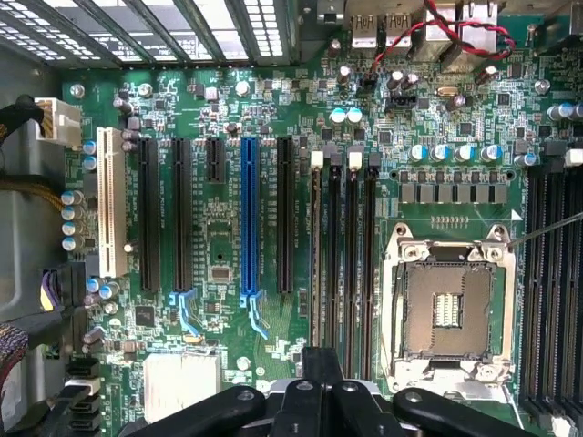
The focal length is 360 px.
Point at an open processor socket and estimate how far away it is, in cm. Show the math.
Pixel: (446, 310)
Edges: (382, 312), (514, 313)
Size in the image = √((514 - 382)² + (313 - 312)²) = 132 px
Real size ≈ 7.8 cm
Depth = focal length · real size / size in the image = 360 · 7.8 / 132 = 21.3 cm
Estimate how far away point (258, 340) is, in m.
0.219
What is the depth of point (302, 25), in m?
0.195
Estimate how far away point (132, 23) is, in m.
0.163
